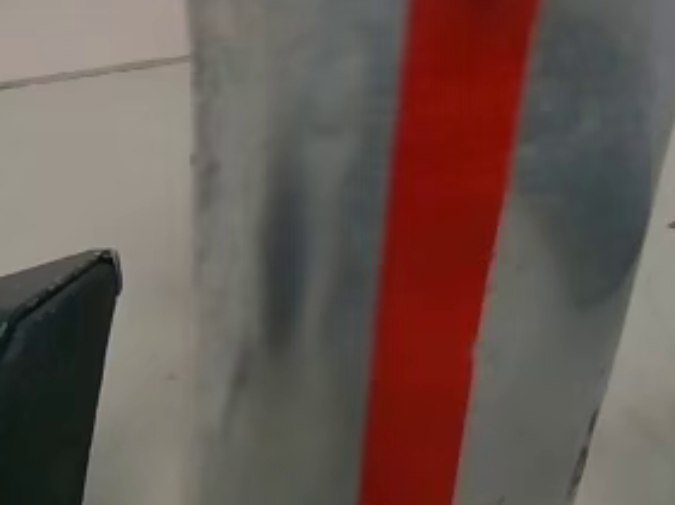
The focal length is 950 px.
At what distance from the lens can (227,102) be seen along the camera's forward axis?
0.269 feet

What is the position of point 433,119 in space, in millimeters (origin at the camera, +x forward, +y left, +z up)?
(73, -7, 10)

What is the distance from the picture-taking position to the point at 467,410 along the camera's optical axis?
9.0cm

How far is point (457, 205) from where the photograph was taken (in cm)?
7.7

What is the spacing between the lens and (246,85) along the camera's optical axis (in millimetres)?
79

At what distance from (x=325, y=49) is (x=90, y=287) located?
0.136ft

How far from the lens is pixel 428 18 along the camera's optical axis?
6.9 cm

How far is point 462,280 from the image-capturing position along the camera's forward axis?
8.1cm

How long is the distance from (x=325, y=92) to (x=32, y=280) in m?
0.04

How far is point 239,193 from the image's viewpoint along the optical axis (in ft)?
0.28

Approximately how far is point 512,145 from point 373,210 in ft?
0.04

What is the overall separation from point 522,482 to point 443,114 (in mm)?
47

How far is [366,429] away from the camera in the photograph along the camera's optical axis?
91mm

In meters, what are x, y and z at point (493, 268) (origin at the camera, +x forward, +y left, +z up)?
(0.081, -0.013, -0.001)

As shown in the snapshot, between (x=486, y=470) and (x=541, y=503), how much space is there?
14 mm

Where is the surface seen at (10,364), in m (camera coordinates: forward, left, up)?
(0.072, 0.025, -0.009)

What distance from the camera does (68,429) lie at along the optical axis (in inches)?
3.50

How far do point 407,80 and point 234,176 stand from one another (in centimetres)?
2.0
